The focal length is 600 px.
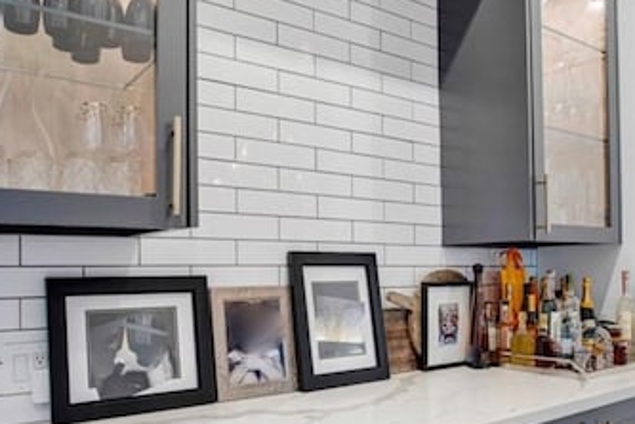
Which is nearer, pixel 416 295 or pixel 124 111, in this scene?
pixel 124 111

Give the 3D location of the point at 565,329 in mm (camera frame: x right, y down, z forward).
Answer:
(837, 403, 2051)

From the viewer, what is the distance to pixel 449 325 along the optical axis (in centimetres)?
213

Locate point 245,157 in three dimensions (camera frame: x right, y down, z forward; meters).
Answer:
(-0.21, -0.15, 1.75)

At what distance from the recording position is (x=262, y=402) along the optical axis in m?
1.56

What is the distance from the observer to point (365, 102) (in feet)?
6.79

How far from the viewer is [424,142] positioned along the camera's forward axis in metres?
2.24

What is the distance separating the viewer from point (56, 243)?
1.41 metres

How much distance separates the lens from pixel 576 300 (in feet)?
7.34

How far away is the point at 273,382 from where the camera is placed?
166 cm

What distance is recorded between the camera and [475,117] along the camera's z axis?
217 cm

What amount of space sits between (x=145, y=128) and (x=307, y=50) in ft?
2.77

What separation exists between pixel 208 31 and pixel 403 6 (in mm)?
807

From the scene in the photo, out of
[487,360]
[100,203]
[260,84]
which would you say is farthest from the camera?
[487,360]

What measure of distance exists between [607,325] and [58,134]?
1.94 meters

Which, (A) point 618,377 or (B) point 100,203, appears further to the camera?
(A) point 618,377

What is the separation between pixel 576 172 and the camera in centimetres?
220

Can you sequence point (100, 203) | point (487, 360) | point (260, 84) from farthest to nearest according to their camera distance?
point (487, 360) → point (260, 84) → point (100, 203)

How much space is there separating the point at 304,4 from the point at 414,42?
494mm

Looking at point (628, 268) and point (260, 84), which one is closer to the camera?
point (260, 84)

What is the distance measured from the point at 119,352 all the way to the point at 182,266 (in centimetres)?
29

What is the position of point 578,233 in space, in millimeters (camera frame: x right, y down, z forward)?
(893, 82, 2114)

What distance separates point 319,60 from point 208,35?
1.27 feet
